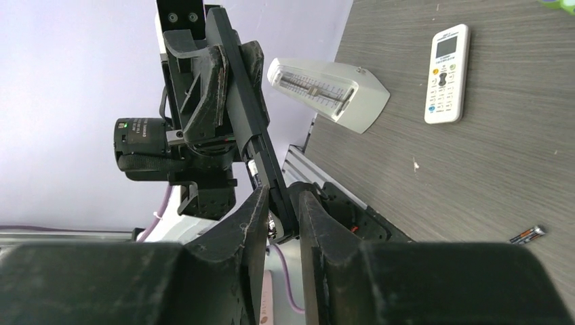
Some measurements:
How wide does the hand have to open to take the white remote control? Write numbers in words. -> Five centimetres.
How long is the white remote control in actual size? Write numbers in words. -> Thirteen centimetres.
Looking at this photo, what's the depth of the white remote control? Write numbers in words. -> Thirty-nine centimetres.
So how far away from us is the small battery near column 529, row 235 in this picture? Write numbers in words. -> Thirty centimetres.
